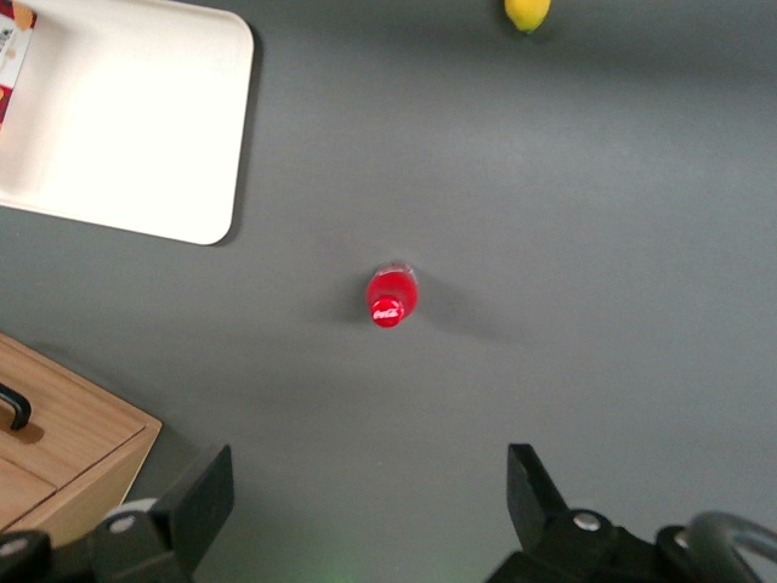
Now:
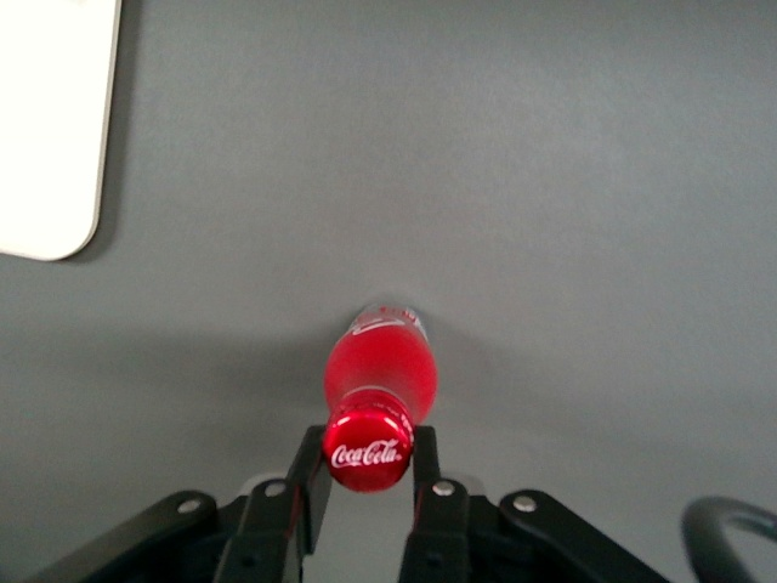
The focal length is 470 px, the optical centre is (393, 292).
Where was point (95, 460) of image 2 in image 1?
[226, 360]
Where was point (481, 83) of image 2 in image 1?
[450, 145]
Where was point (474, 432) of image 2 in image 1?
[444, 346]
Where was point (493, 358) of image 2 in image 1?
[455, 303]
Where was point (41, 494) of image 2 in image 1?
[195, 379]
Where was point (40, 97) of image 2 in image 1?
[201, 153]
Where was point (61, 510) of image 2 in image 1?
[206, 388]
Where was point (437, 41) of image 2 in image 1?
[425, 121]
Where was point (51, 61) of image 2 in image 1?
[207, 132]
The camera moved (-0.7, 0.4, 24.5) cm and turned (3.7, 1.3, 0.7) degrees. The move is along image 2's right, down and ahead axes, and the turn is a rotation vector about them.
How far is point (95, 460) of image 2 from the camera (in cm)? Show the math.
Match in image 1: (226, 360)
Lens distortion: small
Without the rotation = (226, 360) rotated by (-3.7, -1.3, -0.7) degrees = (213, 394)
Shift in x = 213 - 95 = 118 px
Pixels from centre = 213 - 393 = -180 px
Depth = (focal length * move right - pixels from centre * move ahead) / shift = (470 * (-0.7) - (-180) * 24.5) / 118 = (-329 - (-4410)) / 118 = 4081 / 118 = 34.6 cm
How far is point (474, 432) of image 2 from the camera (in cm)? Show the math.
Match in image 1: (444, 346)
Lens distortion: small
Without the rotation = (444, 346) rotated by (-3.7, -1.3, -0.7) degrees = (435, 376)
Shift in y = 376 - 432 = -56 px
Pixels from centre = 376 - 292 = 84 px
Depth = (focal length * move down - pixels from centre * move ahead) / shift = (470 * 0.4 - 84 * 24.5) / (-56) = (188 - 2058) / (-56) = -1870 / (-56) = 33.4 cm
